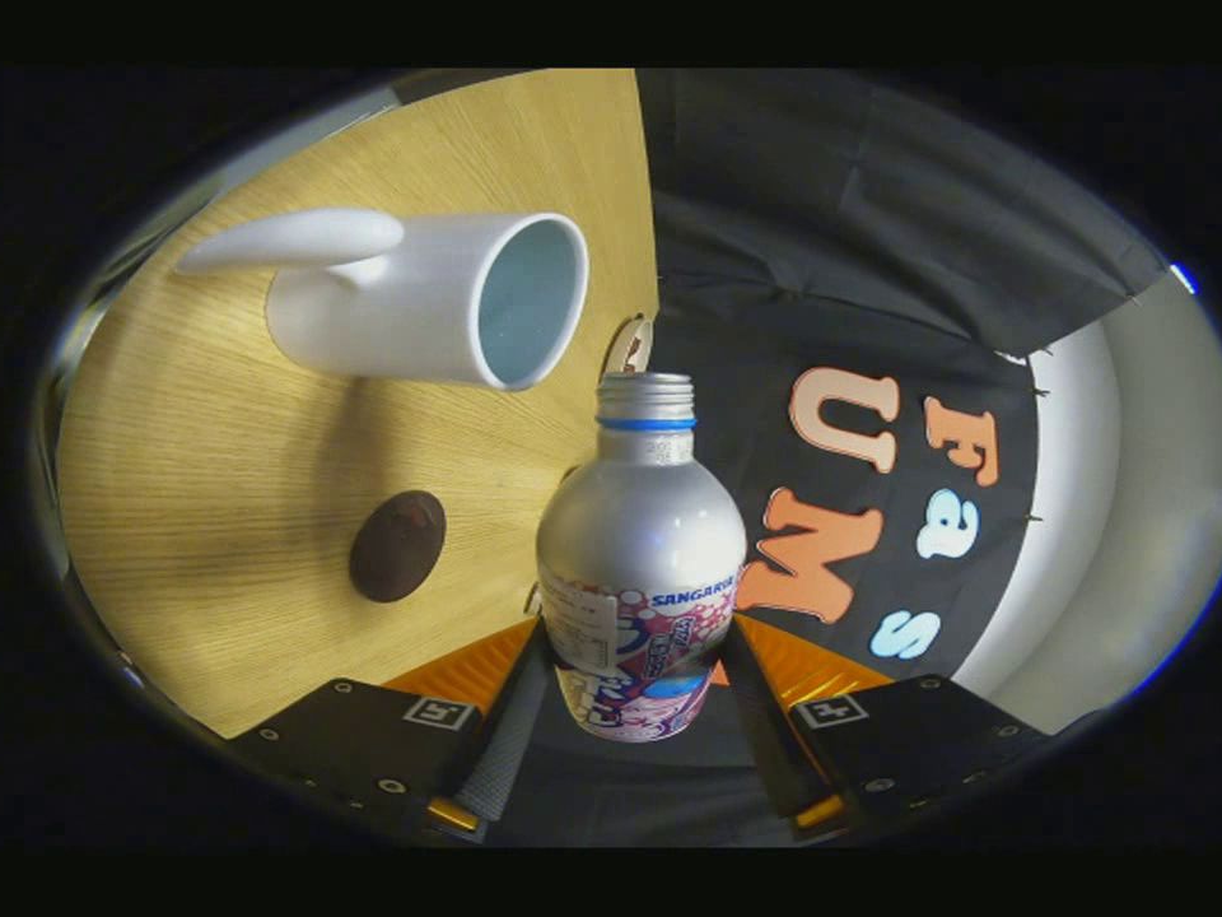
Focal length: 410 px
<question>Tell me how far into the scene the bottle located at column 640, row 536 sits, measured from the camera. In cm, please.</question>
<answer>10.4 centimetres</answer>
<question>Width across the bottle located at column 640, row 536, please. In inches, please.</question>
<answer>2.4 inches</answer>
